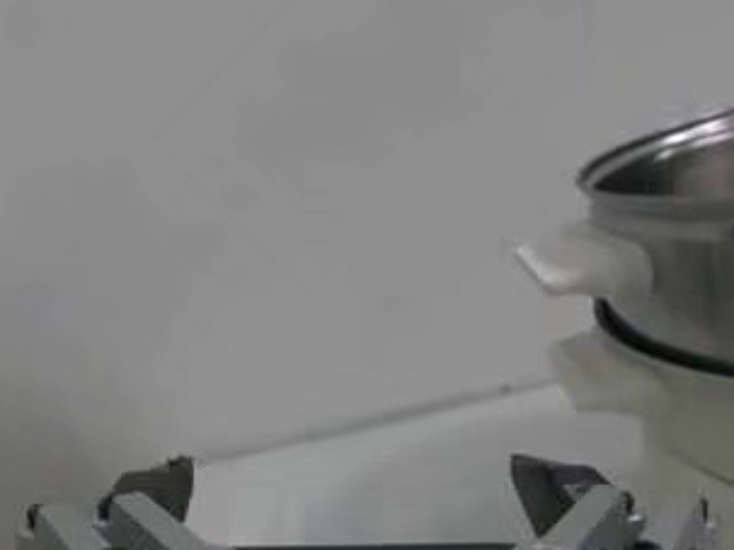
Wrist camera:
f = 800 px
Question: Quick one: depth of the spot at column 551, row 47? (in inches)
Answer: 26.5 in

Question: What's the depth of the spot at column 304, row 488 in this frame? (in inches)
Answer: 25.7 in

Question: Give me the depth of the spot at column 90, row 328. (in inches)
Answer: 29.1 in

